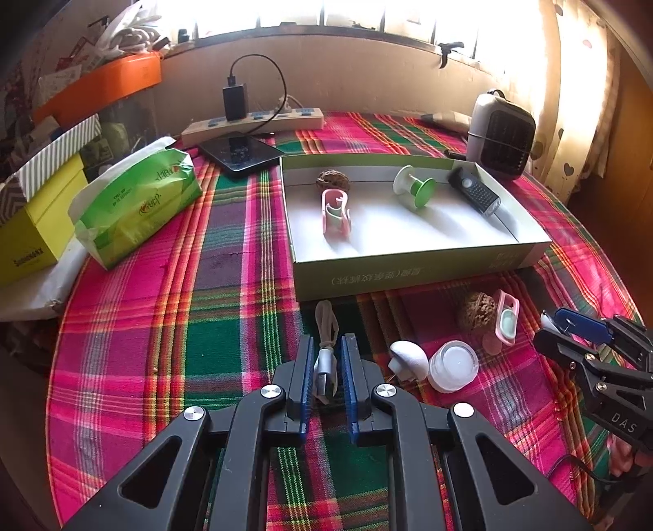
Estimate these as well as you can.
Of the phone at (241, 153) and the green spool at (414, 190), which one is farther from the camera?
The phone
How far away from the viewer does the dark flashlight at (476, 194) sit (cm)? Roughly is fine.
About 23cm
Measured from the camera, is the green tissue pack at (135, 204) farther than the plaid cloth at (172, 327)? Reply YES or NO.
YES
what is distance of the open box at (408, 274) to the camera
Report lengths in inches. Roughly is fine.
About 6in
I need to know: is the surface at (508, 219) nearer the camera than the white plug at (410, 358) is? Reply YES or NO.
NO
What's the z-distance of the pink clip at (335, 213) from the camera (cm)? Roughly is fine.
About 20cm
